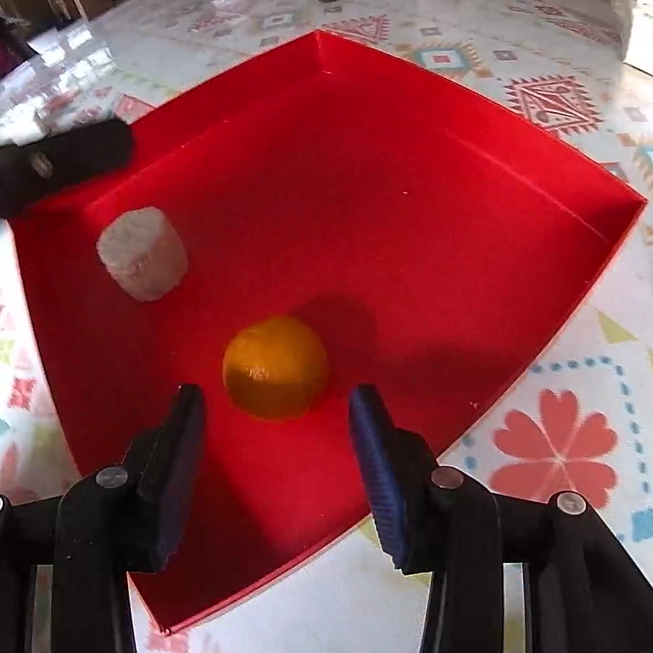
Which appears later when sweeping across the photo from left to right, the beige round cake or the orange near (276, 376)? the orange
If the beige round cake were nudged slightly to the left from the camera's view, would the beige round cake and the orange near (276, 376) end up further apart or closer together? further apart
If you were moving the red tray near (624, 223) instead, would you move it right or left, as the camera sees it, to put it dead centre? left
